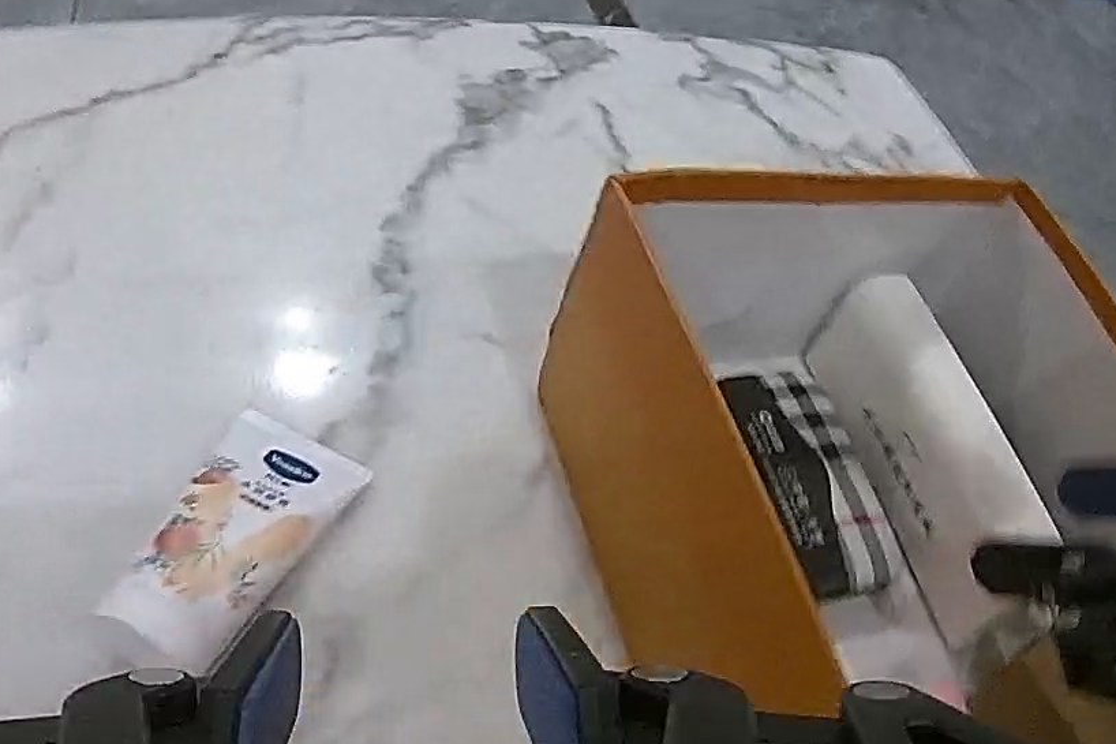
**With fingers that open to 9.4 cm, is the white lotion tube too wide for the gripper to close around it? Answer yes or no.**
No.

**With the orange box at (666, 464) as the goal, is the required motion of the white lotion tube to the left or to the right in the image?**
right

